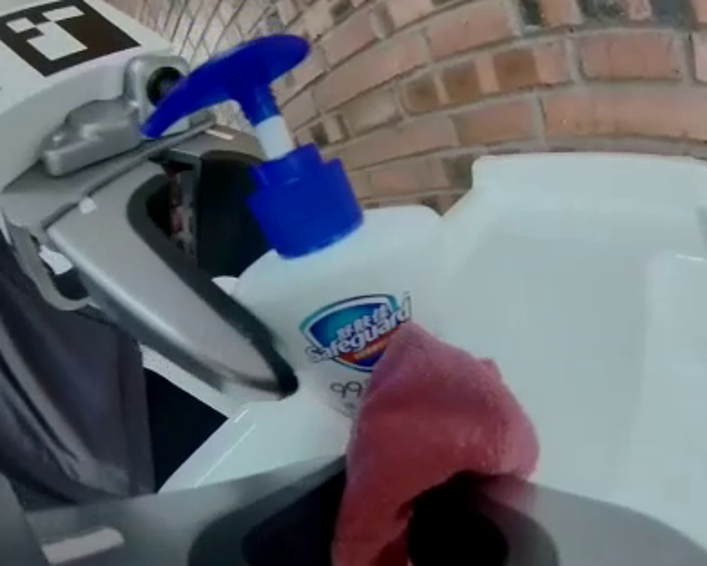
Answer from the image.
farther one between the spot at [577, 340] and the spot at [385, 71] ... the spot at [385, 71]
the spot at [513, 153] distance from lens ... 32.7 cm
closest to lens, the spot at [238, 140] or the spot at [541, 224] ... the spot at [238, 140]
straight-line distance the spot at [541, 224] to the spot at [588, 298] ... 12.4 cm
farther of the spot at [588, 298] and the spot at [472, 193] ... the spot at [472, 193]
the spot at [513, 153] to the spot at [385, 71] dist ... 22.7 cm
